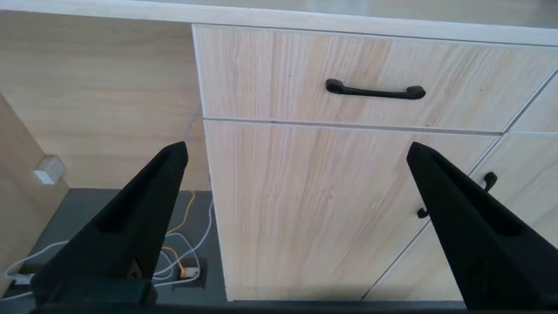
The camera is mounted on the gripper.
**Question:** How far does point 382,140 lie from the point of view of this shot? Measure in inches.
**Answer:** 17.6 inches

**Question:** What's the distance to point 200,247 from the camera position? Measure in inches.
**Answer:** 44.7 inches

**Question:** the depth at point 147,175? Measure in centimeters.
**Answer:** 10.4 centimeters

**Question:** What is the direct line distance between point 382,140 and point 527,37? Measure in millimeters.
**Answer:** 196 millimeters

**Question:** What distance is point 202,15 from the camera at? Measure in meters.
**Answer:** 0.303 meters

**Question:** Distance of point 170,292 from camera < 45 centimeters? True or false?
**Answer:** false

